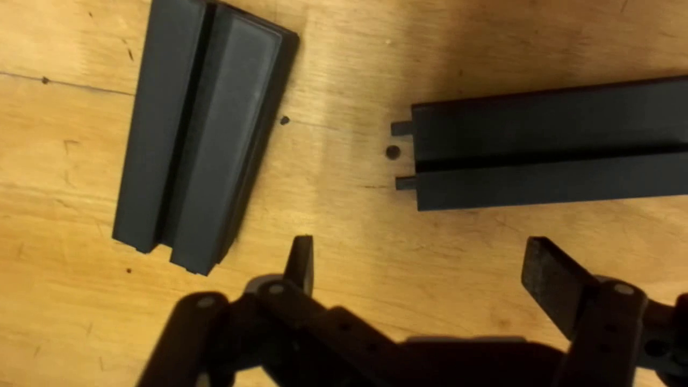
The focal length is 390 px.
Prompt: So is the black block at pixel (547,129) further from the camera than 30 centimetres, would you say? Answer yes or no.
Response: No.

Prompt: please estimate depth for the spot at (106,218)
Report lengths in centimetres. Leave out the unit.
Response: 29.3

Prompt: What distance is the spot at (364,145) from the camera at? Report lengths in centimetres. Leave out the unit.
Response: 24.5

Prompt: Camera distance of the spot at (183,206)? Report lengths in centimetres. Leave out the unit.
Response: 23.4

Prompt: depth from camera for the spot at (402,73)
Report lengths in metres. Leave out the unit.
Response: 0.225

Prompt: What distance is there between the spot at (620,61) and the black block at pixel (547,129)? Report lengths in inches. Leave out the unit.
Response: 1.9

